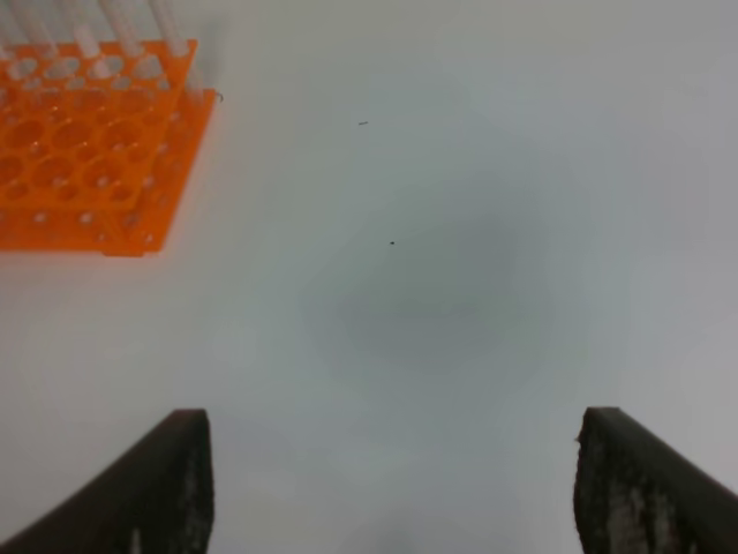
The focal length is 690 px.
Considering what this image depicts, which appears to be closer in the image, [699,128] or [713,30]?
[699,128]

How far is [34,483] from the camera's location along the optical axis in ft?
1.299

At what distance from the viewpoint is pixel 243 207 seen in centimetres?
50.1

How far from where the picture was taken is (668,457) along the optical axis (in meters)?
0.096

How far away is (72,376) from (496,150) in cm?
32.4

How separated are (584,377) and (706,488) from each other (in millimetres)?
315

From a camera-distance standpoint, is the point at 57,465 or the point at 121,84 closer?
the point at 57,465

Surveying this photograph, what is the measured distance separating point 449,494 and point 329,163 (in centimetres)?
26.1

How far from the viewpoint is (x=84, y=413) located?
16.47 inches

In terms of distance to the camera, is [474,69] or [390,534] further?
[474,69]

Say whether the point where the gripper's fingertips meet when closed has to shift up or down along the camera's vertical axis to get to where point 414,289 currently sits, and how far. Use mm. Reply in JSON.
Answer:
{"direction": "up", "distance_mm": 26}

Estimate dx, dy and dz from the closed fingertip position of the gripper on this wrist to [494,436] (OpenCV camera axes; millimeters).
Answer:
(65, 54, 259)

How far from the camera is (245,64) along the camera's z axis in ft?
1.959

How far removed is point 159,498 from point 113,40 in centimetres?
52.1

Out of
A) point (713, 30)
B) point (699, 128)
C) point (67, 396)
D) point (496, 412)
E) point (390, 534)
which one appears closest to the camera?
point (390, 534)

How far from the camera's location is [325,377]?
0.412m

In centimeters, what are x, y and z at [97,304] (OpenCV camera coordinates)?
(-17.9, 1.5, 46.5)

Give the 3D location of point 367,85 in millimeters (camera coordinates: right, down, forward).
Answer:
(1, -158, 562)

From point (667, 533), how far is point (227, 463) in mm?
329

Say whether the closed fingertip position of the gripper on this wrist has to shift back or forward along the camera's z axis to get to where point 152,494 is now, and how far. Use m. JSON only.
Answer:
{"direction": "back", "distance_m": 0.027}

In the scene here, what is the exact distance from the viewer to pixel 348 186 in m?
0.501

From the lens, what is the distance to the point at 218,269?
47.0 cm

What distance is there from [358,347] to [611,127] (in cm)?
25.0

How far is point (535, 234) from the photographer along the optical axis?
0.456 meters

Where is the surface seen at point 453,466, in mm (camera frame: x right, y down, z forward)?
(47, 99, 372)

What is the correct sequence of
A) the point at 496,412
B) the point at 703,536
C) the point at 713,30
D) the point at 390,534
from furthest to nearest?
the point at 713,30, the point at 496,412, the point at 390,534, the point at 703,536

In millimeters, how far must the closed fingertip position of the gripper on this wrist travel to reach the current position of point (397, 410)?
279
